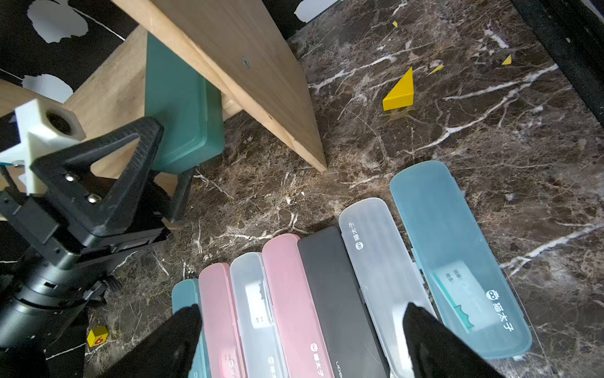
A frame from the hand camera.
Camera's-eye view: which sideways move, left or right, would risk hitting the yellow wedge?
right
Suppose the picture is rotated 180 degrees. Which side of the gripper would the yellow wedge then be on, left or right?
left
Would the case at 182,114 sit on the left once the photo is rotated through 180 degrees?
no
